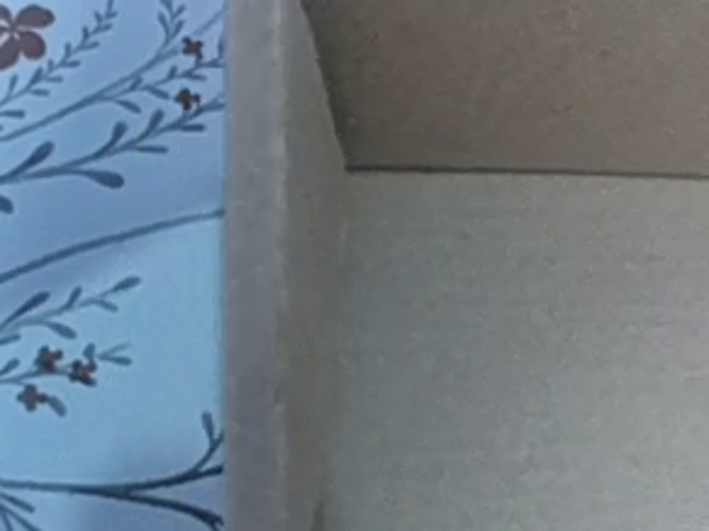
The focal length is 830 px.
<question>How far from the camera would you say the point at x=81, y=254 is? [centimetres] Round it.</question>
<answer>Its depth is about 12 cm.</answer>
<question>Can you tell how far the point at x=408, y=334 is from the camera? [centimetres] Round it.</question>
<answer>I'd estimate 12 cm.</answer>
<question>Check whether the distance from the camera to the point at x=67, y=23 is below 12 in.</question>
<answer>yes</answer>
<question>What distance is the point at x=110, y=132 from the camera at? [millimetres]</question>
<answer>128 mm.</answer>
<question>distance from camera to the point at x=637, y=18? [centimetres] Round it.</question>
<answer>10 cm, roughly.</answer>
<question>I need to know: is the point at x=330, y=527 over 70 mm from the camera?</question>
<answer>yes</answer>
